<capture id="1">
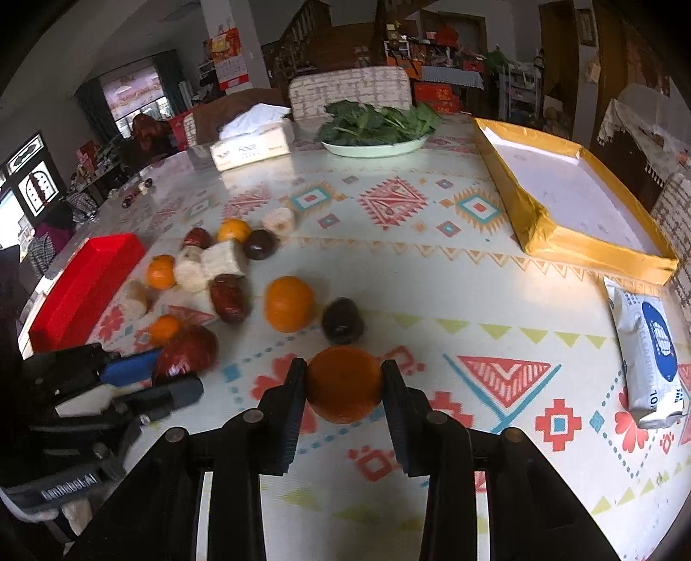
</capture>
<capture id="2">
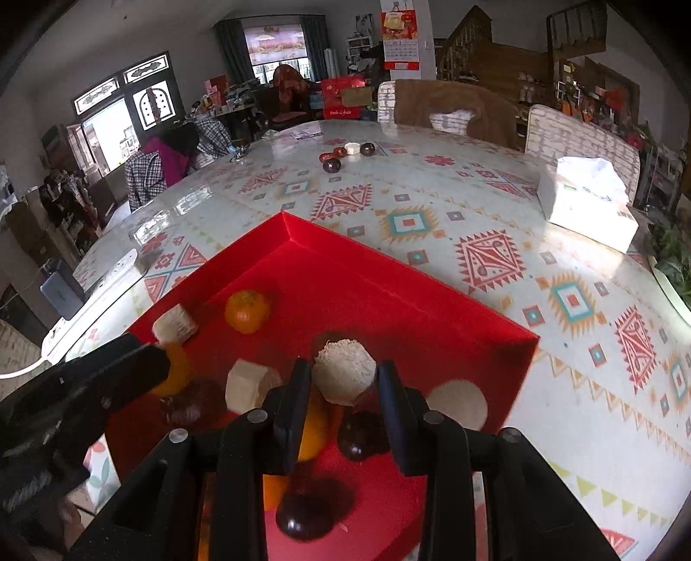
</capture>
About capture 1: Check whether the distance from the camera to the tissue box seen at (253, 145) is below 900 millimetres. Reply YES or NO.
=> YES
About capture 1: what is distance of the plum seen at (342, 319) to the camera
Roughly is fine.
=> 150 millimetres
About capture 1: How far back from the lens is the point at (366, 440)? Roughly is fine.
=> 125 millimetres
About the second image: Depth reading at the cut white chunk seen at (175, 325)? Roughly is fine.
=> 174 millimetres
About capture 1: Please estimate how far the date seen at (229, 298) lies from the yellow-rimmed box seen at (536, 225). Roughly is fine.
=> 237 millimetres
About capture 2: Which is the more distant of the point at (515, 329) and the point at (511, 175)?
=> the point at (511, 175)
